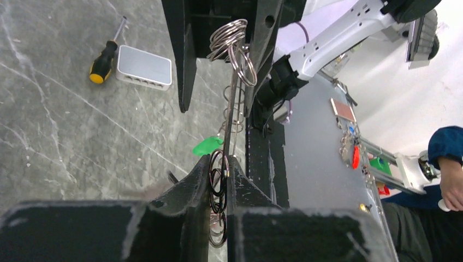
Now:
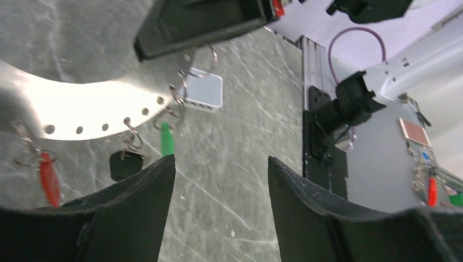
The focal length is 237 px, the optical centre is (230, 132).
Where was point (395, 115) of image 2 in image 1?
[327, 97]
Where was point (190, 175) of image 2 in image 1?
[146, 141]
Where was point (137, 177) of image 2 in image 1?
on the gripper
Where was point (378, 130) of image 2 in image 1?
[312, 107]
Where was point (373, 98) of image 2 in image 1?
[297, 76]
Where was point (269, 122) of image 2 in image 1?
[215, 99]
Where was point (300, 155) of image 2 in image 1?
[244, 127]
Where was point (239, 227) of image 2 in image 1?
hidden
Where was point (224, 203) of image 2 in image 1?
[176, 164]
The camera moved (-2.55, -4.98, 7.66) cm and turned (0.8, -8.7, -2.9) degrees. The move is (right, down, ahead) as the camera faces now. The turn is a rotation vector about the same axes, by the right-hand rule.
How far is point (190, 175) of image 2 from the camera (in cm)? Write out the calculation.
In image 1: (146, 141)
Lens distortion: small
With the camera's turn undone = (146, 141) rotated by (-0.8, 8.7, 2.9) degrees = (184, 141)
Shift in y = 141 − 175 = -34 px
Pixels from centre = 141 − 132 = 9 px
Depth = (focal length × move down − pixels from centre × move ahead) / shift = (237 × (-4.98) − 9 × 7.66) / (-34) = (-1180.26 − 68.94) / (-34) = -1249.2 / (-34) = 36.7 cm
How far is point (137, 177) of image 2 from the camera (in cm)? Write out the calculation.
In image 1: it moves with the camera, so can't triangulate
Depth by eye ≈ 10.5 cm
